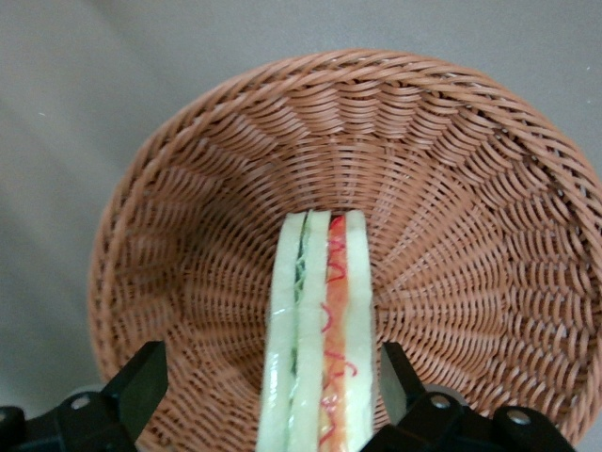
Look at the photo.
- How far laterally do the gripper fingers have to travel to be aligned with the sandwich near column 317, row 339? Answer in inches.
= right by 0.7
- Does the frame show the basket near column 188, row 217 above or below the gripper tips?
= above
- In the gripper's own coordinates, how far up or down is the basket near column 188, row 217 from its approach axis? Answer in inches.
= up by 2.0
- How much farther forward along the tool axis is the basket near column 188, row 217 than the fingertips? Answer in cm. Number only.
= 7.3
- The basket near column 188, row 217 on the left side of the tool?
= yes
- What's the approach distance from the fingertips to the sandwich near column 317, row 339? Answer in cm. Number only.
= 1.0
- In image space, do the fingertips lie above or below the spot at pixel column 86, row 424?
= above
